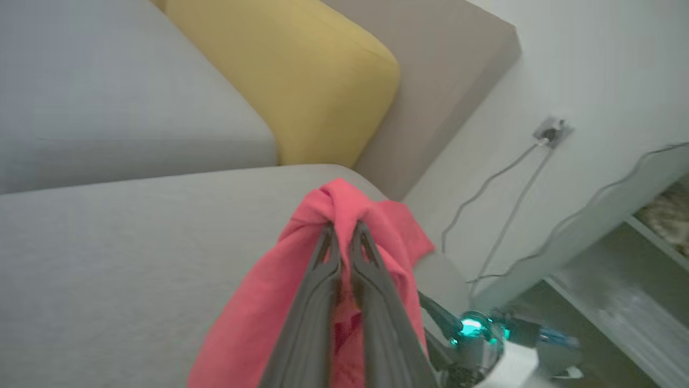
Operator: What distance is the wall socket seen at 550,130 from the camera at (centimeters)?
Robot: Maybe 79.3 centimeters.
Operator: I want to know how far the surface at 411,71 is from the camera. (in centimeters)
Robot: 89.0 centimeters from the camera.
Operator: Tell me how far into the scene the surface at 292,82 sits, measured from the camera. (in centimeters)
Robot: Somewhere near 77.6 centimeters.
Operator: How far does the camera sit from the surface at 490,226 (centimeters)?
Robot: The surface at 490,226 sits about 85.5 centimeters away.
